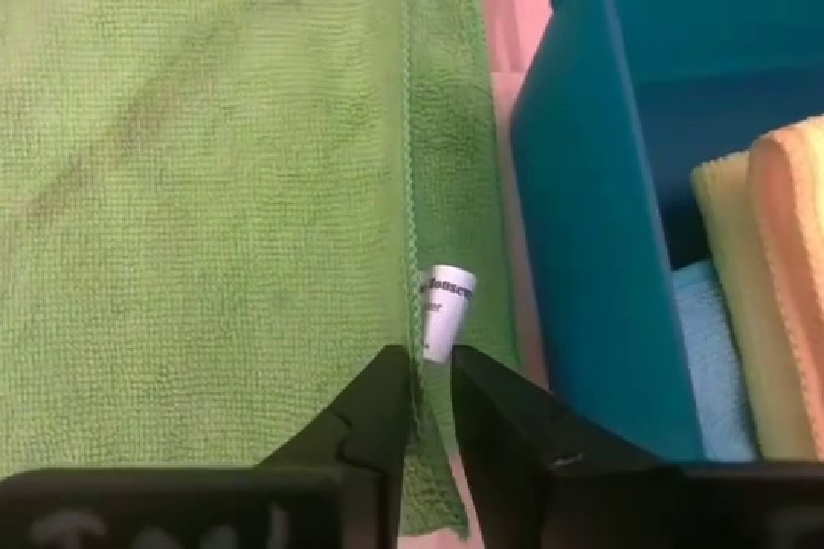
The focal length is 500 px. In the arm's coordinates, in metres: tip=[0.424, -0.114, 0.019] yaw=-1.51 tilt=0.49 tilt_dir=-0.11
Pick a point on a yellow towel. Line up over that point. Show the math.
Yellow towel: pixel (807, 162)
Spot straight below the gripper: (421, 359)
Offset right in the picture ~ 0.079 m
Offset up in the picture ~ 0.042 m
Picture right, in the arm's axes = (cos(yaw), sin(yaw)) = (cos(-1.51), sin(-1.51)) = (0.061, -0.998)
Picture up, in the arm's axes = (-sin(yaw), cos(yaw)) = (0.998, 0.061)
Move = offset right * picture right + offset up * picture up = 0.079 * (0.061, -0.998) + 0.042 * (0.998, 0.061) = (0.047, -0.076) m
Target = tip + move = (0.424, -0.114) + (0.047, -0.076) = (0.471, -0.190) m
Distance to move = sqrt(0.047**2 + (-0.076)**2) = 0.089 m
Lined up before the move (within 0.02 m)? 0.089 >= 0.02, so no
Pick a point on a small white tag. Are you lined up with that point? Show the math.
Small white tag: pixel (450, 282)
Spot straight below the gripper: (421, 359)
Offset right in the picture ~ 0.008 m
Offset up in the picture ~ 0.019 m
Picture right, in the arm's axes = (cos(yaw), sin(yaw)) = (cos(-1.51), sin(-1.51)) = (0.061, -0.998)
Picture up, in the arm's axes = (-sin(yaw), cos(yaw)) = (0.998, 0.061)
Move = offset right * picture right + offset up * picture up = 0.008 * (0.061, -0.998) + 0.019 * (0.998, 0.061) = (0.019, -0.007) m
Target = tip + move = (0.424, -0.114) + (0.019, -0.007) = (0.443, -0.121) m
Distance to move = sqrt(0.019**2 + (-0.007)**2) = 0.02025 m
Lined up (within 0.02 m)? 0.02025 >= 0.02, so no
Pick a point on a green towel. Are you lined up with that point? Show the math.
Green towel: pixel (193, 170)
Spot straight below the gripper: (421, 359)
Offset right in the picture ~ -0.060 m
Offset up in the picture ~ 0.052 m
Picture right, in the arm's axes = (cos(yaw), sin(yaw)) = (cos(-1.51), sin(-1.51)) = (0.061, -0.998)
Picture up, in the arm's axes = (-sin(yaw), cos(yaw)) = (0.998, 0.061)
Move = offset right * picture right + offset up * picture up = -0.060 * (0.061, -0.998) + 0.052 * (0.998, 0.061) = (0.048, 0.063) m
Target = tip + move = (0.424, -0.114) + (0.048, 0.063) = (0.472, -0.051) m
Distance to move = sqrt(0.048**2 + 0.063**2) = 0.079 m
Lined up (within 0.02 m)? 0.079 >= 0.02, so no
